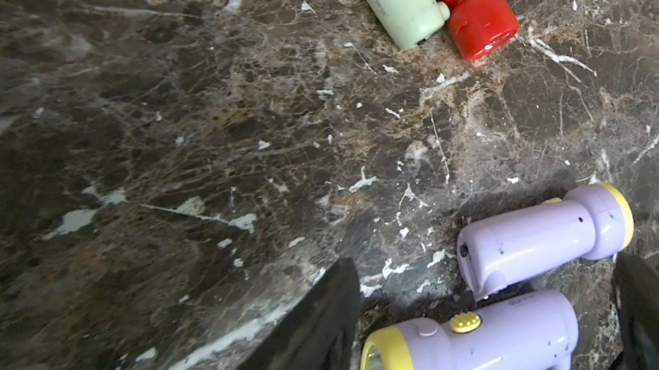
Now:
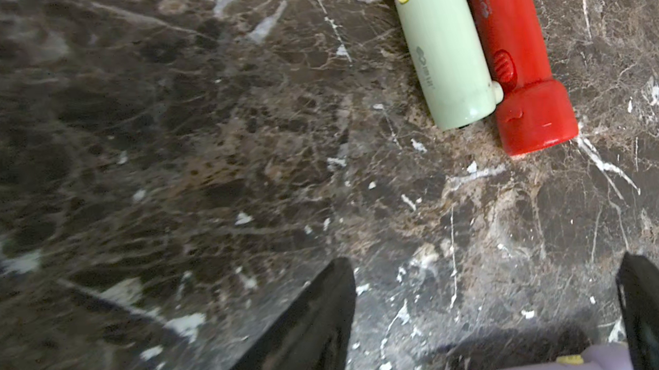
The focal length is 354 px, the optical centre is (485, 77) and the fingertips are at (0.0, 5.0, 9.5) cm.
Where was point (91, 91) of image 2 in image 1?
[118, 73]
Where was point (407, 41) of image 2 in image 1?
out of view
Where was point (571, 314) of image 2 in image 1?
[550, 175]
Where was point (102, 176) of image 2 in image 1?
[148, 132]
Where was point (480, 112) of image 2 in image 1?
[430, 28]
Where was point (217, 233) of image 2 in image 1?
[247, 157]
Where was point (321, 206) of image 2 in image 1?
[322, 127]
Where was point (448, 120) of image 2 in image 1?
[405, 39]
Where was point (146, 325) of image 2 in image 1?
[214, 225]
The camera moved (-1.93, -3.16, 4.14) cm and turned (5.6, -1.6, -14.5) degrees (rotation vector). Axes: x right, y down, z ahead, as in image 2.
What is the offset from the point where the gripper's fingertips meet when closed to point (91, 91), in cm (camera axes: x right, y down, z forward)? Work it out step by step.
Match in image 1: (118, 73)
Lens distortion: small
Without the rotation = (118, 73) rotated by (-5.6, 1.6, 14.5) degrees = (149, 19)
Shift in y = 19 - 91 = -72 px
Pixels from centre = 19 - 77 = -58 px
Depth = (focal length * move down - pixels from centre * move ahead) / shift = (354 * (-3.16) - (-58) * 4.14) / (-72) = (-1118.64 - (-240.12)) / (-72) = -878.52 / (-72) = 12.2 cm
Right of the camera = (x - centre x) * depth / focal length = (91 - 485) * 12.2 / 354 = -13.6 cm
Down from the camera = (y - centre y) * depth / focal length = (91 - 77) * 12.2 / 354 = 0.5 cm
Offset = (right, down, depth) - fingertips = (-13.6, 0.5, 12.2) - (0.0, 5.0, 9.5) = (-13.6, -4.5, 2.7) cm
Is that point where the fingertips would close? no
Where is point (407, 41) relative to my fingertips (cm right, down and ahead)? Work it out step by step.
Match in image 1: out of view, so can't triangulate
Estimated depth ≈ 18.3 cm
Right of the camera ≈ -4.0 cm
Down from the camera ≈ -1.7 cm
Offset = (right, down, depth) - fingertips = (-4.0, -1.7, 18.3) - (0.0, 5.0, 9.5) = (-4.0, -6.7, 8.8) cm
Is that point where the fingertips would close? no
